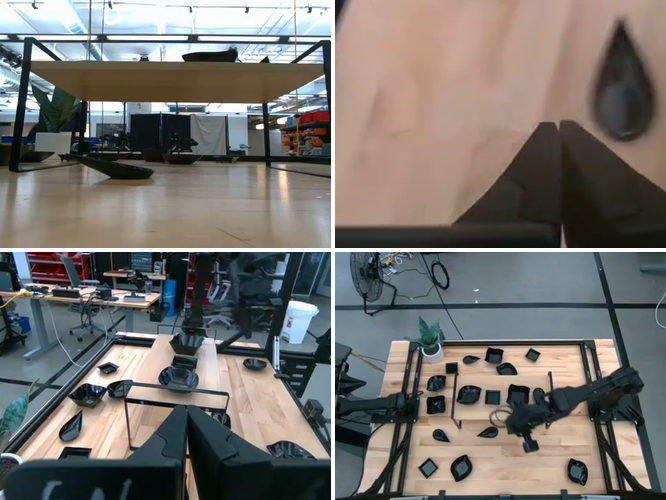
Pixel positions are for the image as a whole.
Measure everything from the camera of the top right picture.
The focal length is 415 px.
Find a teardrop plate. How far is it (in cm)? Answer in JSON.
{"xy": [624, 93], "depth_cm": 32.7}
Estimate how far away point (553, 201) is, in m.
0.065
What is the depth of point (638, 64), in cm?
33.2
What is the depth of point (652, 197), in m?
0.066
